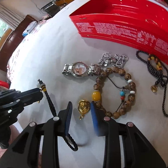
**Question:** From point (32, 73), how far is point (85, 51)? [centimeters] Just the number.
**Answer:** 17.7

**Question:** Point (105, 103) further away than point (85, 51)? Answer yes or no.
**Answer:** No.

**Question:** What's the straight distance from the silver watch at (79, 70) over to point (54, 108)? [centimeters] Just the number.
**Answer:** 8.1

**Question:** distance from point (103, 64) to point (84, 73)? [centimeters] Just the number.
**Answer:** 3.6

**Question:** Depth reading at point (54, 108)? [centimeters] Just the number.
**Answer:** 12.9

